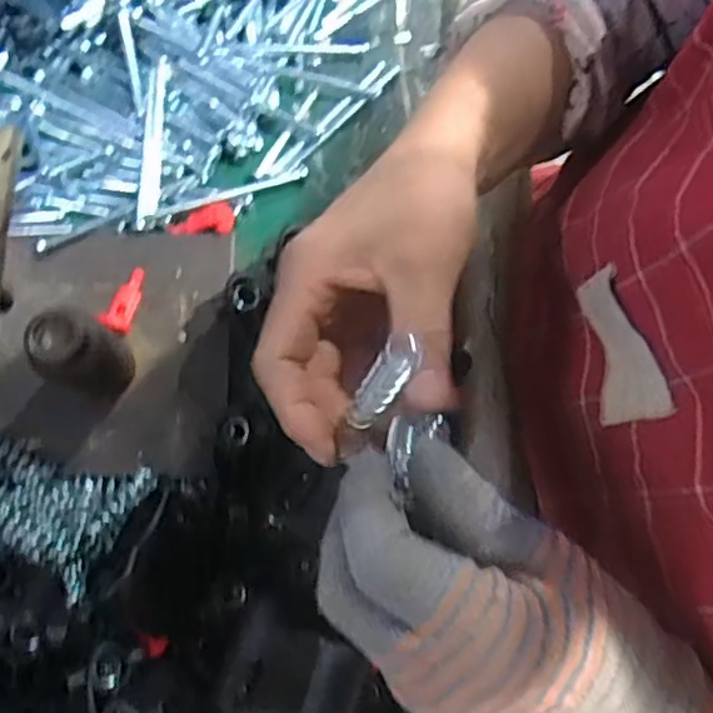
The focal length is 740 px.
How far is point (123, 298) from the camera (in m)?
0.422
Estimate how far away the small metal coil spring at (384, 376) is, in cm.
26.9
